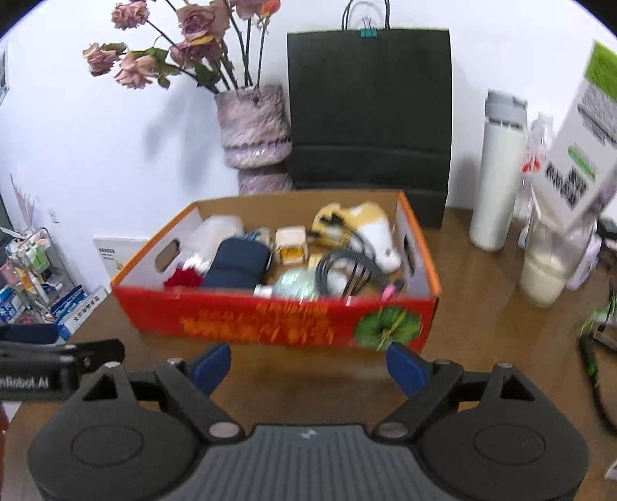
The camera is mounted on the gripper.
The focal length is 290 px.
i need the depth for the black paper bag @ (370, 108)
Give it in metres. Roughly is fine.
0.36 m or so.
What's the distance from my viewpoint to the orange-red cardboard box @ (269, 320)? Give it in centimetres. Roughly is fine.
Roughly 24 cm from the viewpoint.
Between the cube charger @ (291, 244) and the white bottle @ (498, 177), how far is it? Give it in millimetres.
It's about 299 mm.
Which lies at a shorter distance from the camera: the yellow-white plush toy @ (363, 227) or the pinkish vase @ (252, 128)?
I'd say the yellow-white plush toy.
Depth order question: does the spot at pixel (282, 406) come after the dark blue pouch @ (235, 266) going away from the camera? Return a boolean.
False
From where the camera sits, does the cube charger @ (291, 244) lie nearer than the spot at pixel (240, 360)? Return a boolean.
False
